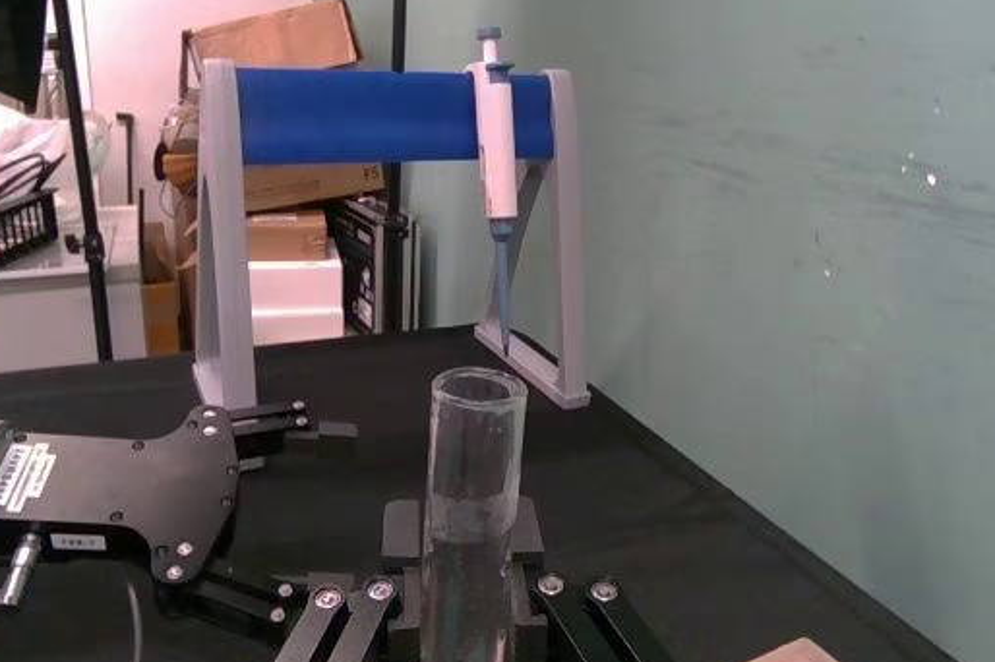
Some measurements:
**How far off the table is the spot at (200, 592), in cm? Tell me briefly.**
The spot at (200, 592) is 9.9 centimetres above the table.

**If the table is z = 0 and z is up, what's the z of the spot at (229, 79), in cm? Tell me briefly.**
Measured up from the table, the spot at (229, 79) is at 26.8 centimetres.

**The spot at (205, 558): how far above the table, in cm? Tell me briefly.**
Relative to the table, the height of the spot at (205, 558) is 10.6 centimetres.

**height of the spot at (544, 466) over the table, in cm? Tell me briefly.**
Relative to the table, the height of the spot at (544, 466) is 0.0 centimetres.

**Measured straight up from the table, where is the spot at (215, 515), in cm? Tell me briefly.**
The spot at (215, 515) is 11.4 centimetres above the table.

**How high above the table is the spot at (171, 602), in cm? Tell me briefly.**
Measured up from the table, the spot at (171, 602) is at 9.3 centimetres.

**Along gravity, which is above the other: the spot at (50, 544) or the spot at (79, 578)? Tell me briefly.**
Of the spot at (50, 544) and the spot at (79, 578), the spot at (50, 544) is higher.

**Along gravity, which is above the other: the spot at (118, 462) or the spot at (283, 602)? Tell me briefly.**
The one that's higher is the spot at (118, 462).

